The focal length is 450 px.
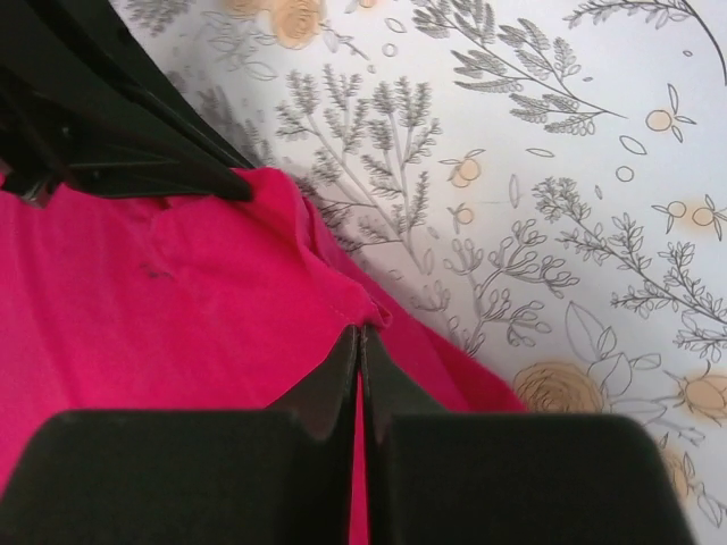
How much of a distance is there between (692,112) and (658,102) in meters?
0.012

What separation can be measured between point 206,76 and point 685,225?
0.243m

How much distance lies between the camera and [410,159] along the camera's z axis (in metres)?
0.206

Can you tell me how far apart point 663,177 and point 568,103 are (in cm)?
4.7

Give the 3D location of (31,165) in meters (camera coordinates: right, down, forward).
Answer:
(-0.148, -0.050, 0.197)

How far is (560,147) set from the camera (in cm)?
18.3

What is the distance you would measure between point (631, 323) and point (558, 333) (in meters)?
0.027

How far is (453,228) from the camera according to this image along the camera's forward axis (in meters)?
0.199

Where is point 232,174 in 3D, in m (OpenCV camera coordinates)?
(-0.062, -0.049, 0.210)

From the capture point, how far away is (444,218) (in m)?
0.201

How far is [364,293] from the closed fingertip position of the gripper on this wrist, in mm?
15

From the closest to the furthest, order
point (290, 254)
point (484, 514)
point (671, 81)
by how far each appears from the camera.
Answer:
point (484, 514), point (671, 81), point (290, 254)

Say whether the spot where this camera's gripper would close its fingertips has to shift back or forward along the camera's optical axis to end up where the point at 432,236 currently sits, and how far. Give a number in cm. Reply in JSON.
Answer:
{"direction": "forward", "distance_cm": 5.4}

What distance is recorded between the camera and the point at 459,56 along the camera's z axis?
197 mm

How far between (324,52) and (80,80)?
0.110 m

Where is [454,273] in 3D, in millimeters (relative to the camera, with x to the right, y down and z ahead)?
(41, -2, 200)

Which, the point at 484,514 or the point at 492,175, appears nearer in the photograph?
the point at 484,514

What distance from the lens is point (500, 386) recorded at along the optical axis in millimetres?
189

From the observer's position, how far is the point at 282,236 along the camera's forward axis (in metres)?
0.223

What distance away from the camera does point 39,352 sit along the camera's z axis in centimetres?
29.6

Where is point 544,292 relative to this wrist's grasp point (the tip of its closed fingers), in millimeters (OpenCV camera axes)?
(77, -13, 37)

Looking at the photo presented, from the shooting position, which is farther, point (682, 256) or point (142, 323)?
point (142, 323)

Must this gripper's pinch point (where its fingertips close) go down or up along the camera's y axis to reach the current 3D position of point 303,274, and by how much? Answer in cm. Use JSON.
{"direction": "up", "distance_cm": 2.1}

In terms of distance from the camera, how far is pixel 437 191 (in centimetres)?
20.1

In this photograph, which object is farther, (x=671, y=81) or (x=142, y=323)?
(x=142, y=323)

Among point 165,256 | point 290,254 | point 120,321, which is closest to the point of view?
point 290,254

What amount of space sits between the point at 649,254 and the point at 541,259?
0.039 metres
